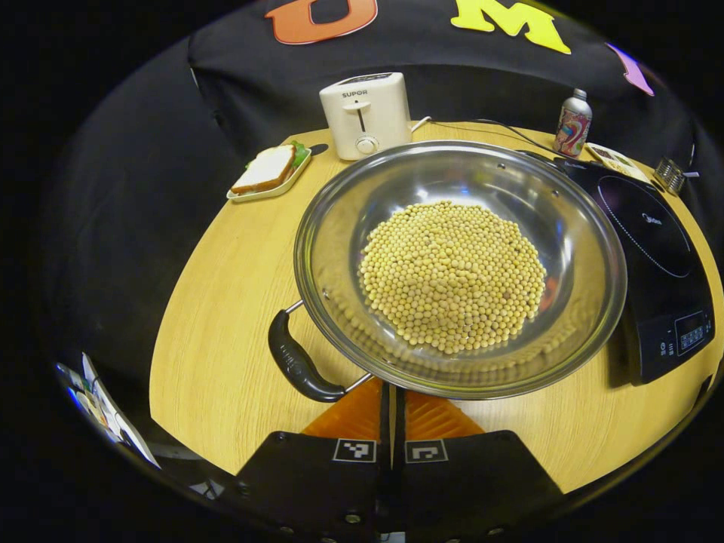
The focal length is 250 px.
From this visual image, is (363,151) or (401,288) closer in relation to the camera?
(401,288)

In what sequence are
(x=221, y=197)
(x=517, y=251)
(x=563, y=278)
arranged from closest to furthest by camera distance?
1. (x=563, y=278)
2. (x=517, y=251)
3. (x=221, y=197)

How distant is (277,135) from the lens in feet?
1.914

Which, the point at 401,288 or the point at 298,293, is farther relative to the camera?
the point at 298,293

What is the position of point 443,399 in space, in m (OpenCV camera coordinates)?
(0.039, 0.074, 0.101)

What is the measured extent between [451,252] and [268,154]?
1.295 ft

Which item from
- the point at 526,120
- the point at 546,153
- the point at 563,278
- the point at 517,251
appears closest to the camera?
the point at 563,278

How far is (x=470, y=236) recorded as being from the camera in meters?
0.214

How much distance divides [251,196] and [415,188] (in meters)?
0.267

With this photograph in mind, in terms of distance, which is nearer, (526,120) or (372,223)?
(372,223)

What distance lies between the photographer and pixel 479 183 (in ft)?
0.716

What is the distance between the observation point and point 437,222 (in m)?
0.229

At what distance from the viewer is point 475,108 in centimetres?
42.9

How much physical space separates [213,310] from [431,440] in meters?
0.281

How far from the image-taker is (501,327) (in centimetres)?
16.2

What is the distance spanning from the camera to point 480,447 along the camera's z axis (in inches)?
2.12

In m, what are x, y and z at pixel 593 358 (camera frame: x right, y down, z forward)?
(0.198, 0.088, 0.123)

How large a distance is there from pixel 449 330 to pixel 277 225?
0.259m

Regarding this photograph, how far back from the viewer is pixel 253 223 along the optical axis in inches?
12.92

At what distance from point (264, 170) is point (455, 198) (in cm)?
31.4

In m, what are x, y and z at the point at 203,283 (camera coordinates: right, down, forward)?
(-0.223, 0.017, 0.284)

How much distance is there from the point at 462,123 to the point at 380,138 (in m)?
0.275

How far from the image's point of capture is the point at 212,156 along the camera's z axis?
1.744 feet
